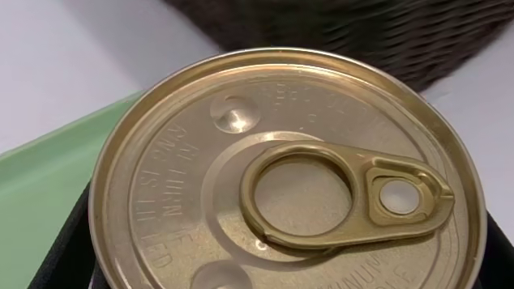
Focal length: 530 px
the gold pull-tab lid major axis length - 36 millimeters
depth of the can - 91 millimeters
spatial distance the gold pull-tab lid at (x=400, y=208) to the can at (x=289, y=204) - 19 millimeters
